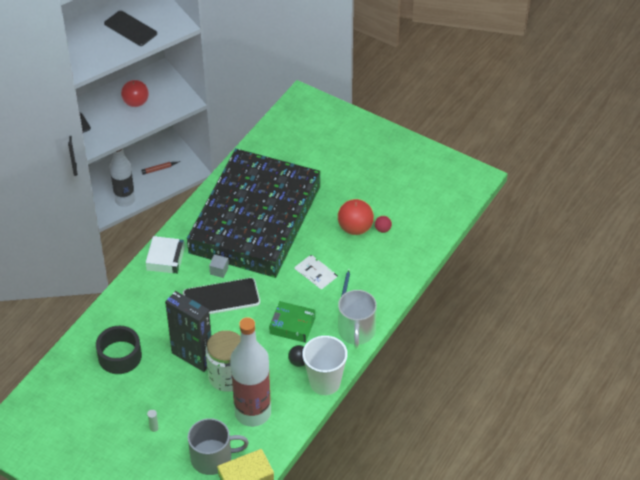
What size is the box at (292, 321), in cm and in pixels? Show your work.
Real span: about 8.4 cm
Edge pixels: (273, 317), (311, 326)
Span in pixels = sqrt((311 - 273)^2 + (326 - 317)^2) = 39 px
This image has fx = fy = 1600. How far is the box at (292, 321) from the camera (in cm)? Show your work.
Distance = focal length * real span / span in pixels = 1600 * 8.4 / 39 = 344.6 cm
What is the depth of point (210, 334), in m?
3.307
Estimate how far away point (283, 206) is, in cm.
359.1
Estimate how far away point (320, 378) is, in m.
3.268
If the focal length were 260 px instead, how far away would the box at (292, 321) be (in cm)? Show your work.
Distance = focal length * real span / span in pixels = 260 * 8.4 / 39 = 56.0 cm
